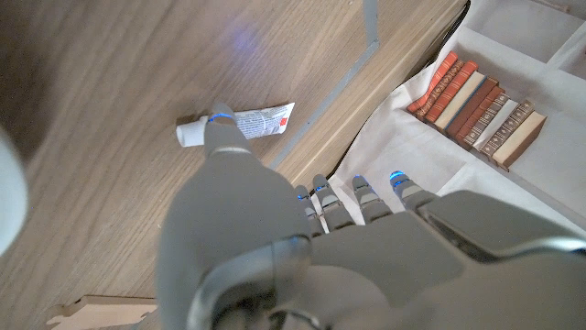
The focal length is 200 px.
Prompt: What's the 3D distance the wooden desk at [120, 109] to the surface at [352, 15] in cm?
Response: 22.0

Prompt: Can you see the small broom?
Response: no

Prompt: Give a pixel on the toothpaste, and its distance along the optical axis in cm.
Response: [252, 123], 19.3 centimetres

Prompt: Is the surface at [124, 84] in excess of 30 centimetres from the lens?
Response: no

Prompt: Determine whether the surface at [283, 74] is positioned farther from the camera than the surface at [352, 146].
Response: no

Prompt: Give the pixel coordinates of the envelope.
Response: envelope not visible

